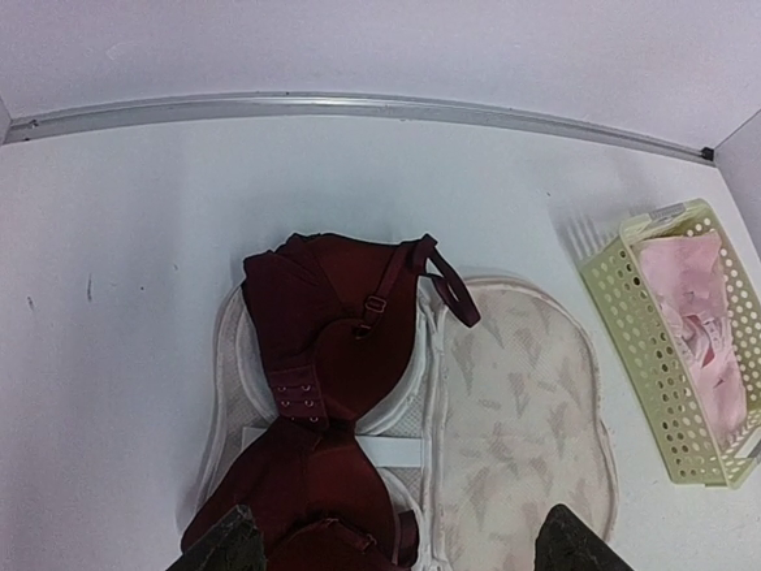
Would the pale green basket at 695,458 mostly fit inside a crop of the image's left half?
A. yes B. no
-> B.
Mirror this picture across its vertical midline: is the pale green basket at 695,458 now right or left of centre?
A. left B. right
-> A.
